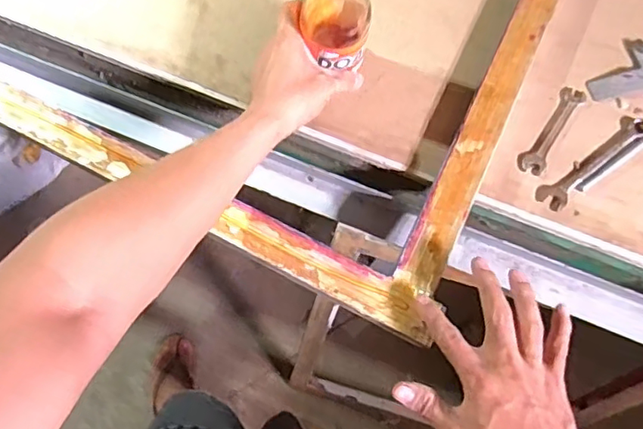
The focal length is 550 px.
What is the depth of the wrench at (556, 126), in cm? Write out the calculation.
Opposite edges: (576, 88), (524, 173)
Actual size parallel to the image plane ≈ 10.3 cm
Size in the image = √((576 − 524)² + (173 − 88)²) = 100 px
Depth = focal length × actual size / size in the image = 550 × 10.3 / 100 = 56.6 cm
